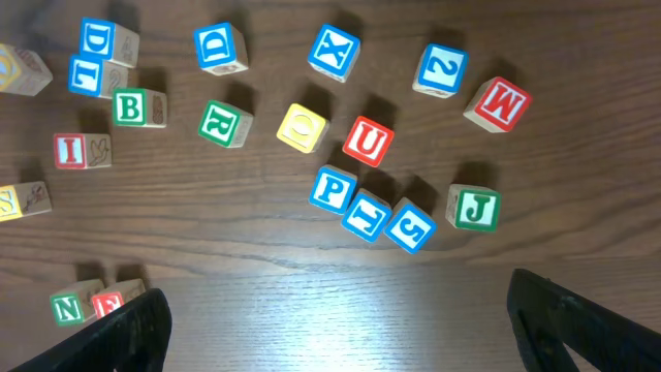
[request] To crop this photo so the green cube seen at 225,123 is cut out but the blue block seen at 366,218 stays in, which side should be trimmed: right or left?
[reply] left
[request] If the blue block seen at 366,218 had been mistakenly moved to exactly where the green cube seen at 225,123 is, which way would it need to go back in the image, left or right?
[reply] right
